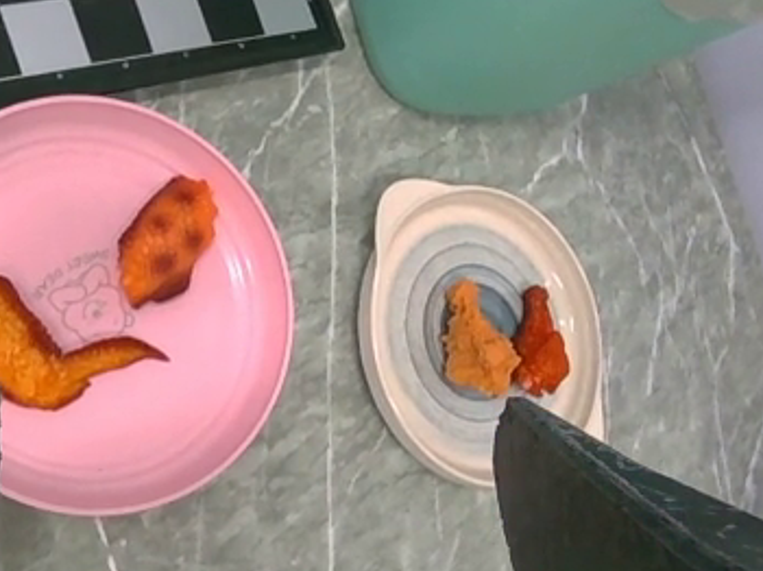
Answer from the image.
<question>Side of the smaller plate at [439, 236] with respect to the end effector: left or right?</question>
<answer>right</answer>
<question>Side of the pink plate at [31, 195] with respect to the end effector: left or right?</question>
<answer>left</answer>
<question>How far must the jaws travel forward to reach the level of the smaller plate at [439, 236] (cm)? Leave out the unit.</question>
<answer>29.2</answer>
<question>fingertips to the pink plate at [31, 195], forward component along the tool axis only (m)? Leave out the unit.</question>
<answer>0.225</answer>
